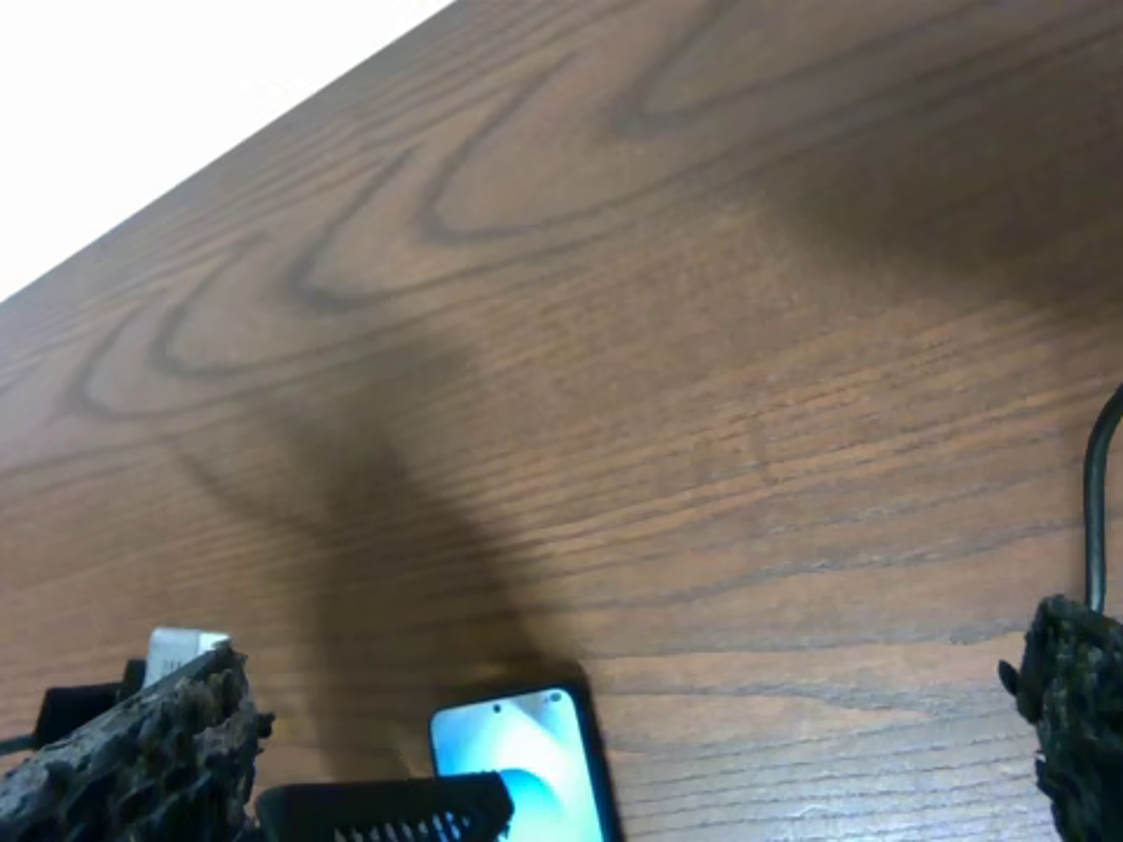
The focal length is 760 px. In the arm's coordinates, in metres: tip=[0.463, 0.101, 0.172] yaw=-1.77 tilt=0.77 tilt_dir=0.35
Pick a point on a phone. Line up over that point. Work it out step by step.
Phone: pixel (525, 735)
Spot straight below the gripper: (853, 622)
Error right in the image ≈ -0.124 m
Error up in the image ≈ -0.047 m
Image right, in the arm's axes = (cos(yaw), sin(yaw)) = (cos(-1.77), sin(-1.77)) = (-0.198, -0.980)
Image up, in the arm's axes = (-sin(yaw), cos(yaw)) = (0.980, -0.198)
Move = error right × image right + error up × image up = -0.124 × (-0.198, -0.980) + (-0.047) × (0.980, -0.198) = (-0.022, 0.131) m
New position = tip + move = (0.463, 0.101) + (-0.022, 0.131) = (0.441, 0.232) m
Length of the move = √((-0.022)² + 0.131²) = 0.133 m
Already lined up (within 0.02 m)? 0.133 ≥ 0.02, so no
